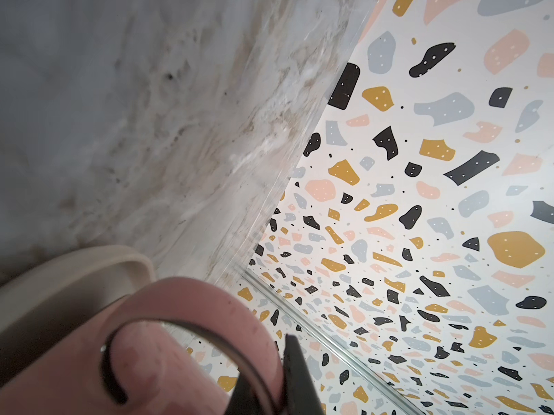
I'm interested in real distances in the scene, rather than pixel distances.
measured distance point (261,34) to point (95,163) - 8.5 cm
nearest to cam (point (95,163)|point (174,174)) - point (95,163)
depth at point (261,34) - 10.8 cm
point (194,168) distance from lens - 12.3 cm
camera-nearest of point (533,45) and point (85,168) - point (85,168)
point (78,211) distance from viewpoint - 7.7 cm
